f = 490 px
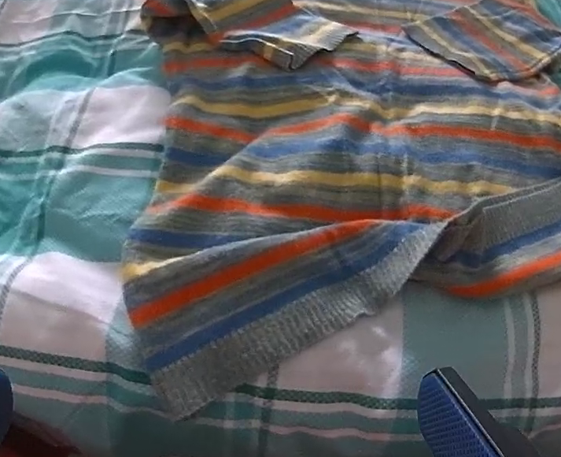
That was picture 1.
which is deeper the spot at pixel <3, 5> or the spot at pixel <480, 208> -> spot at pixel <3, 5>
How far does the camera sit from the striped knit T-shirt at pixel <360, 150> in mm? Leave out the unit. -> 343
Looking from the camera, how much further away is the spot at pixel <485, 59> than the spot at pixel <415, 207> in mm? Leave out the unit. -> 96
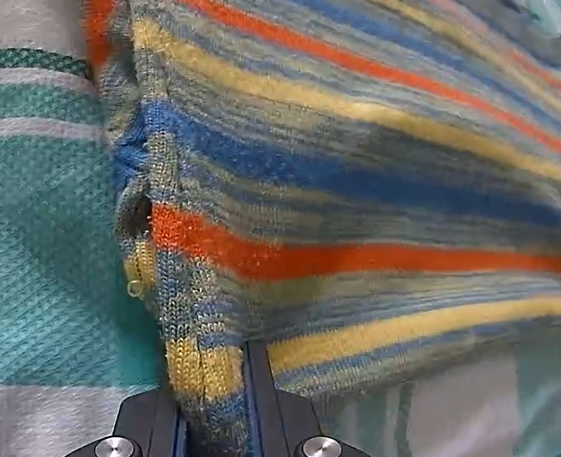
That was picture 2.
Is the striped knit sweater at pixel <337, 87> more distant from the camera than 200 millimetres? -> no
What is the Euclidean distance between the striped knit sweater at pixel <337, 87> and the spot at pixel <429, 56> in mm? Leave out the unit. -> 81
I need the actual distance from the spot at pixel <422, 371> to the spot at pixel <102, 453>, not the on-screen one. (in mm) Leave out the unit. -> 120
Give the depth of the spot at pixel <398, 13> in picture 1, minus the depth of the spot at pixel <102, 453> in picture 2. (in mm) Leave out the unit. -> 376
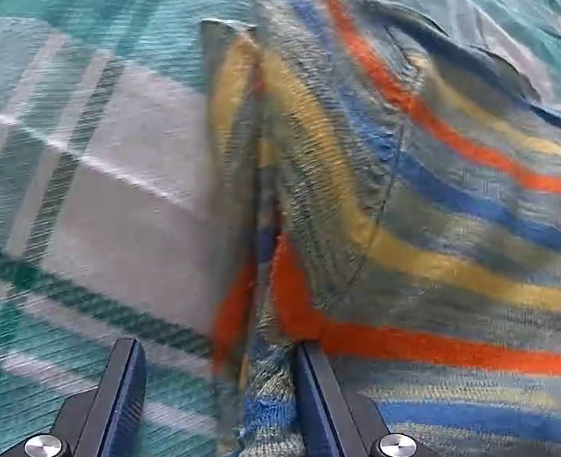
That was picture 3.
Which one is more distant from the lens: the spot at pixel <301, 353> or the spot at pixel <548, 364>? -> spot at pixel <548, 364>
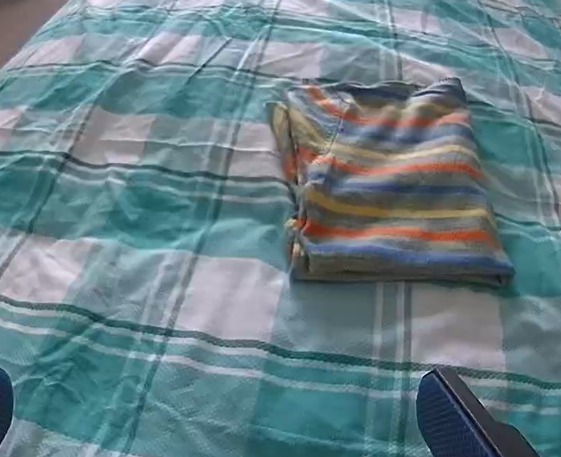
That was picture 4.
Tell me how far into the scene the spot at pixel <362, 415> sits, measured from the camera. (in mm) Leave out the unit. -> 294
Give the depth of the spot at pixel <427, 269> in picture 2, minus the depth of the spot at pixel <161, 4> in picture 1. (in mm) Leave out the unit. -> -224
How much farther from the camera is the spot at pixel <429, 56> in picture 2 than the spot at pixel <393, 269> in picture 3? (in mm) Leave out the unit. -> 88
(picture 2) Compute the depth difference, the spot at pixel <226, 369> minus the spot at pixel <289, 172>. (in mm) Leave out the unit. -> -38
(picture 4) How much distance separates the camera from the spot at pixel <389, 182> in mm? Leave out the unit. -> 418
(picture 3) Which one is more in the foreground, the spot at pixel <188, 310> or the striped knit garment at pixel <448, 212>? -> spot at pixel <188, 310>
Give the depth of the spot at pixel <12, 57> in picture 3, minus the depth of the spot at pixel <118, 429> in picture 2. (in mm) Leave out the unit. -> 42
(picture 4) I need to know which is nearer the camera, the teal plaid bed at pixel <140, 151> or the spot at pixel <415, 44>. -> teal plaid bed at pixel <140, 151>
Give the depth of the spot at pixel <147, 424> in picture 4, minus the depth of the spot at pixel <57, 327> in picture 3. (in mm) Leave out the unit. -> 183
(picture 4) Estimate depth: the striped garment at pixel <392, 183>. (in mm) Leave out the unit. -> 418
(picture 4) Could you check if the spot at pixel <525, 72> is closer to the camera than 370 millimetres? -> no
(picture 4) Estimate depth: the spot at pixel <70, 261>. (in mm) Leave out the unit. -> 379
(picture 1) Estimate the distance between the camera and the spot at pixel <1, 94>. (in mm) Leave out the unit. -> 393
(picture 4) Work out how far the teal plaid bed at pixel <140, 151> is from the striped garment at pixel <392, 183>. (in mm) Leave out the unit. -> 247
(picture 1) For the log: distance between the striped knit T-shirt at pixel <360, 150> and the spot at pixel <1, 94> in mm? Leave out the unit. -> 330
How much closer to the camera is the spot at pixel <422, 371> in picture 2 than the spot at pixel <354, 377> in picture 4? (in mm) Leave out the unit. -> 151
